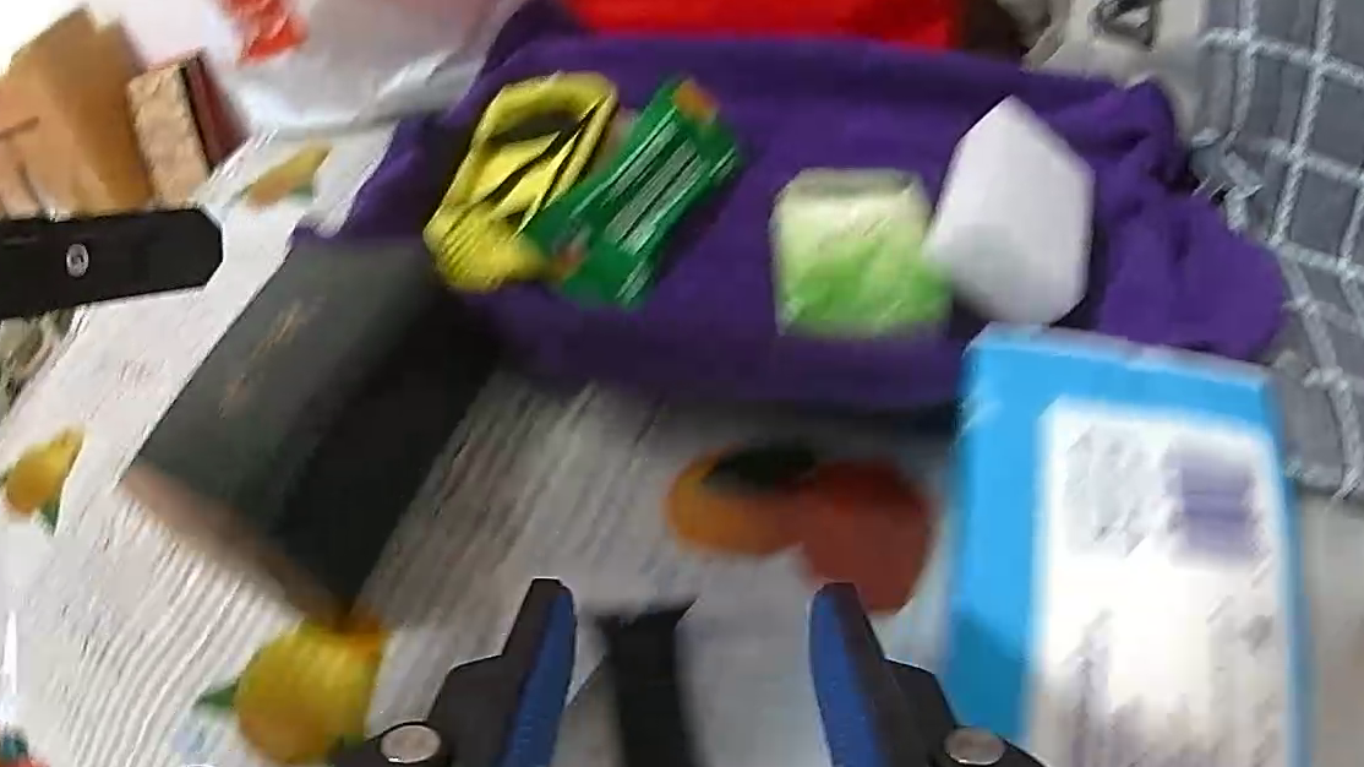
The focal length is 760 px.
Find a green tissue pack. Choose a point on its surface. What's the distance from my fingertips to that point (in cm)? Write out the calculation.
Where the fingertips would meet: pixel (699, 617), depth ≈ 12.9 cm
Green tissue pack: pixel (856, 264), depth ≈ 25.3 cm
Ahead = object depth - fingertip depth = 25.3 - 12.9 = 12.4 cm
Right of the fingertips ≈ 5.5 cm
Down from the fingertips ≈ -8.7 cm
Straight-line distance = sqrt(ahead^2 + right^2 + down^2) = sqrt(12.4^2 + 5.5^2 + (-8.7)^2) = 16.1 cm
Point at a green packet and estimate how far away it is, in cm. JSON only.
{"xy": [648, 202], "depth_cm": 30.2}
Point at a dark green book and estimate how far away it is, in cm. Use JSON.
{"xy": [311, 398], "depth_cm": 20.4}
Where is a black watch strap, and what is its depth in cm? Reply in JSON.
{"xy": [666, 766], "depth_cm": 18.3}
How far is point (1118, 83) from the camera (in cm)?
29.5
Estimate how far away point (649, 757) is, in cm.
18.5
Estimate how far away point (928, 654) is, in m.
0.195
